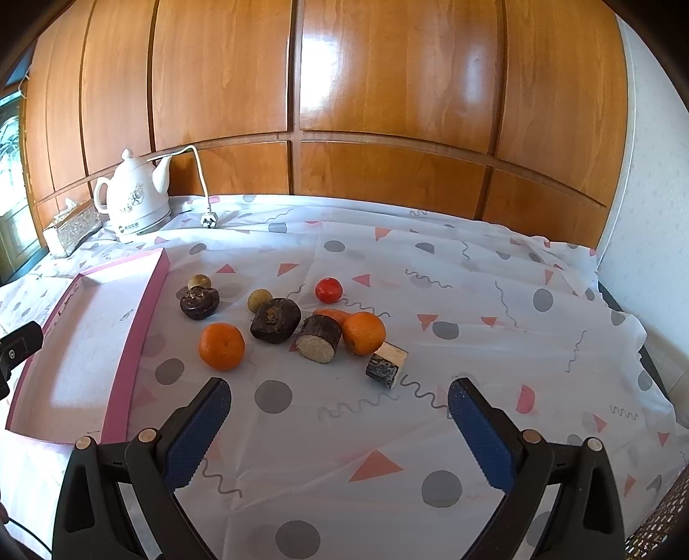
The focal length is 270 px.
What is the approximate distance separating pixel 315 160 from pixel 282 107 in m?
0.130

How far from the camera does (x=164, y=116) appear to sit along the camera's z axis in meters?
0.404

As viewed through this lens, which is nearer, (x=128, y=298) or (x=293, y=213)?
(x=128, y=298)

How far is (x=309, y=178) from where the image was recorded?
19.09 inches

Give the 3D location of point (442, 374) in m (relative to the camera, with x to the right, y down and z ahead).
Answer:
(0.094, 0.067, 0.222)

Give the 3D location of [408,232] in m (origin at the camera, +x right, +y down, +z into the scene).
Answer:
(0.104, -0.102, 0.382)

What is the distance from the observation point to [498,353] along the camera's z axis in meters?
0.240

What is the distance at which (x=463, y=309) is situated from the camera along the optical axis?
29.7cm

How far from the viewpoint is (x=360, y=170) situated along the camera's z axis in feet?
1.509

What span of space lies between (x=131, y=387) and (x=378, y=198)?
49.5 cm

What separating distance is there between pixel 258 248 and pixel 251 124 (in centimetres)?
28.0

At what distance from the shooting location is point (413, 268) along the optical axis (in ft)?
1.189

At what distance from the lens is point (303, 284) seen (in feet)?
1.049

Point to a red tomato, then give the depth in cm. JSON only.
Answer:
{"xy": [328, 290], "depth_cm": 28.7}

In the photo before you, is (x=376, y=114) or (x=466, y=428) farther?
(x=376, y=114)

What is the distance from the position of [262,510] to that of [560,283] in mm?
508

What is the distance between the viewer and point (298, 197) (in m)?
0.494

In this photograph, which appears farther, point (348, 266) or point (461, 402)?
point (348, 266)
